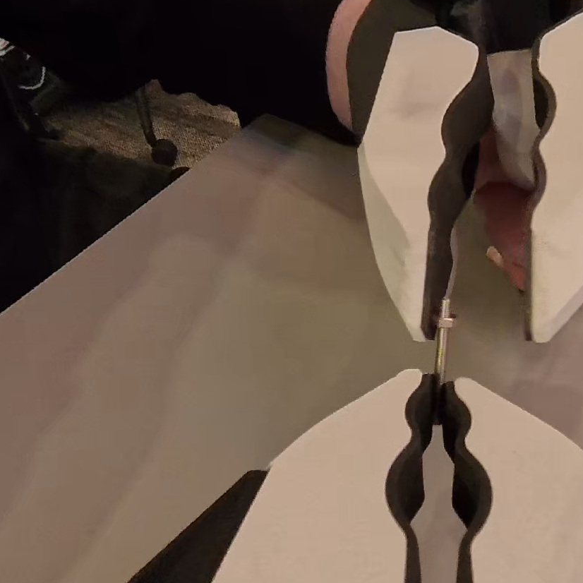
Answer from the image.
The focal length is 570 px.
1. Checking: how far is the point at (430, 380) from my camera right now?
It's roughly 12.2 cm from the lens.
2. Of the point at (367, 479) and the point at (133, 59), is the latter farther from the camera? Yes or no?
yes
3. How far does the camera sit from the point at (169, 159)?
180.7 cm from the camera.
